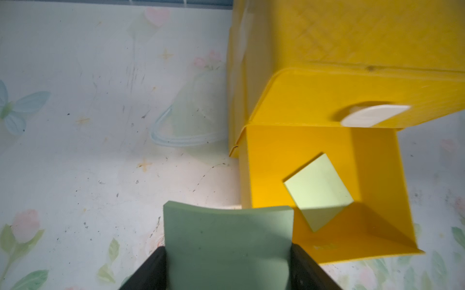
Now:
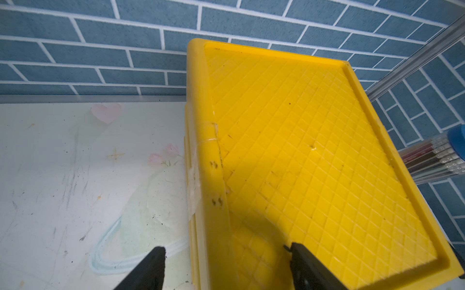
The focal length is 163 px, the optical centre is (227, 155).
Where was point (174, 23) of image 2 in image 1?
out of view
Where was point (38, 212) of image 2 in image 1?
[111, 92]
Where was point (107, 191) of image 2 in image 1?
[160, 84]
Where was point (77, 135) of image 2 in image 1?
[134, 35]
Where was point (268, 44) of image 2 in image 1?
out of view
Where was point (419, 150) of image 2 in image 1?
out of view
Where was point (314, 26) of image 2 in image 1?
out of view
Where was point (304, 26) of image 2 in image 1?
out of view
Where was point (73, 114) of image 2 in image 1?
[129, 15]
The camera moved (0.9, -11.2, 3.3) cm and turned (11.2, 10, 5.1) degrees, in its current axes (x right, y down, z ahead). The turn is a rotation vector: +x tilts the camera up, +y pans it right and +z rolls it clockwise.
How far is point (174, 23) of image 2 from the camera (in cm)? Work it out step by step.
Same point in image 1: out of view, so can't triangulate
Estimated depth ~ 27.4 cm
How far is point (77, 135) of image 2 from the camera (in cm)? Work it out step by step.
Same point in image 1: (134, 35)
Lens distortion: small, but non-square pixels can throw off triangulation
Estimated depth ~ 30.1 cm
